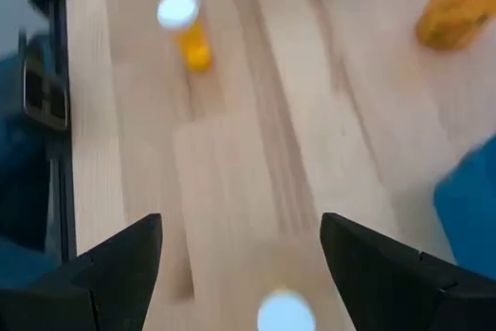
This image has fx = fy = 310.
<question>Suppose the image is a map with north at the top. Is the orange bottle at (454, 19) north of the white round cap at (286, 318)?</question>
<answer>Yes.</answer>
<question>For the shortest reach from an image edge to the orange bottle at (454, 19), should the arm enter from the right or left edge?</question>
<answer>Right.</answer>
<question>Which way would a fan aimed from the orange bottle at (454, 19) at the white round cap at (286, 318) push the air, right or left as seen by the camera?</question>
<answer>Left.</answer>
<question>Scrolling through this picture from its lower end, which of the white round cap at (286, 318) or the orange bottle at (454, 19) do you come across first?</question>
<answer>The white round cap.</answer>
